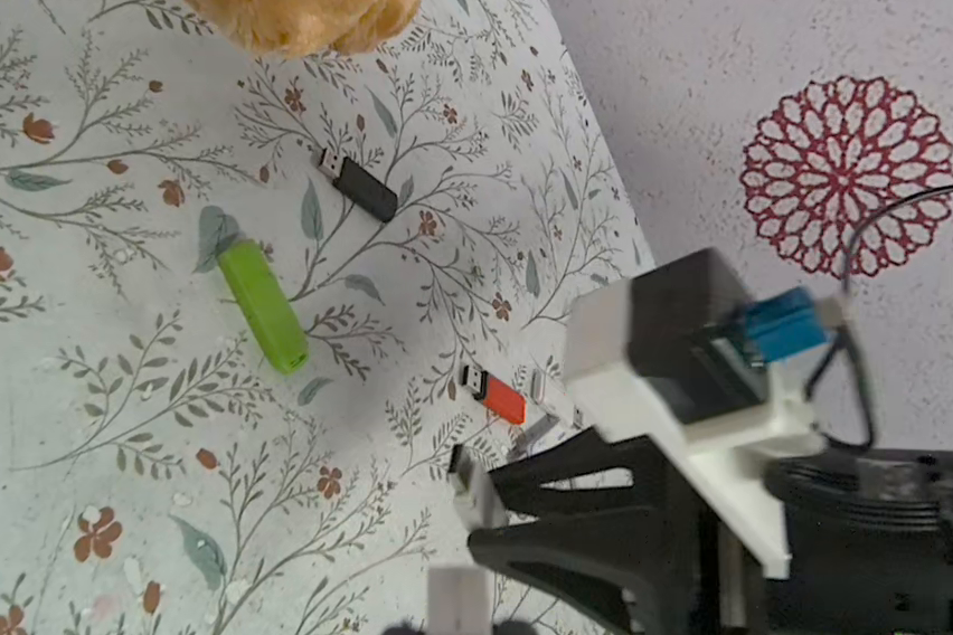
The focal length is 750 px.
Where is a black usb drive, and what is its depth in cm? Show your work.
Location: (360, 185)
Edges: (320, 156), (396, 213)
Span in the image = √((396 - 320)² + (213 - 156)²) = 95 px
Actual span ≈ 5.2 cm
Depth = focal length · actual span / span in the image = 750 · 5.2 / 95 = 41.1 cm
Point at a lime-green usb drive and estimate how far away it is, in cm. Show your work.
Location: (277, 334)
Edges: (233, 243), (297, 369)
Span in the image = √((297 - 233)² + (369 - 243)²) = 141 px
Actual span ≈ 6.1 cm
Depth = focal length · actual span / span in the image = 750 · 6.1 / 141 = 32.4 cm
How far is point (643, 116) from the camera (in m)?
0.76
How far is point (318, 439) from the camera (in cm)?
35.0
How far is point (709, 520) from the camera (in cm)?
24.1
